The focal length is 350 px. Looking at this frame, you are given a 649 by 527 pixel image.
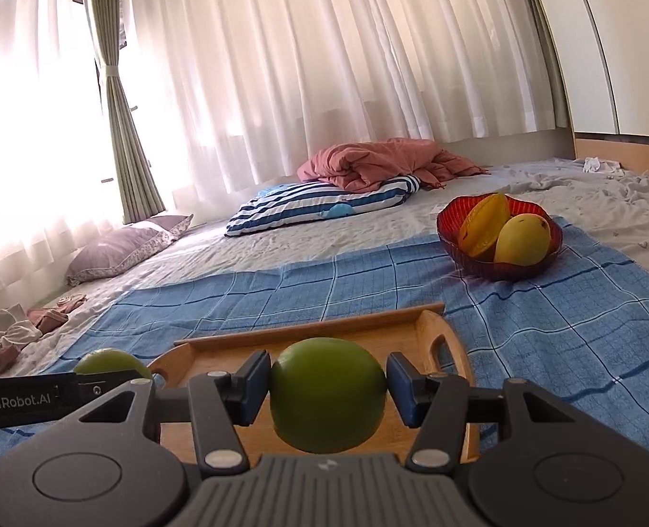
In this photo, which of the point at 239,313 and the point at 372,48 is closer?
the point at 239,313

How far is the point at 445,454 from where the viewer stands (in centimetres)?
5.6

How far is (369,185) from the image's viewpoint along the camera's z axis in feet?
3.897

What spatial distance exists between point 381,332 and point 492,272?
200mm

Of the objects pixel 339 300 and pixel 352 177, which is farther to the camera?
pixel 352 177

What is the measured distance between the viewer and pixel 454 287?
0.499 m

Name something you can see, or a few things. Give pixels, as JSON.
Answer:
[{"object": "wrinkled grey sheet", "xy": [286, 249]}, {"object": "red bowl", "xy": [448, 235]}]

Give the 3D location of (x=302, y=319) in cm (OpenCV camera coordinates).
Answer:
(-3.2, 8.2, 52.2)

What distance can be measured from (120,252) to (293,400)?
4.802 ft

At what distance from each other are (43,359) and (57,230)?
90.7 centimetres

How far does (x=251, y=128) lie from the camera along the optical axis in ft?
5.549

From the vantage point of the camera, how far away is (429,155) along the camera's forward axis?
1.417m

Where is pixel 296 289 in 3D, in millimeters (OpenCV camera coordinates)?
(-50, 47, 631)

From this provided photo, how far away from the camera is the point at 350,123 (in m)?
1.654

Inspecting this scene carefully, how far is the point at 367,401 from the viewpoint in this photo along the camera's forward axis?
0.396 feet

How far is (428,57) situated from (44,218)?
1.904 m

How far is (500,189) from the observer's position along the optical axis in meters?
0.992

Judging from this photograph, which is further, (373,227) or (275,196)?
(275,196)
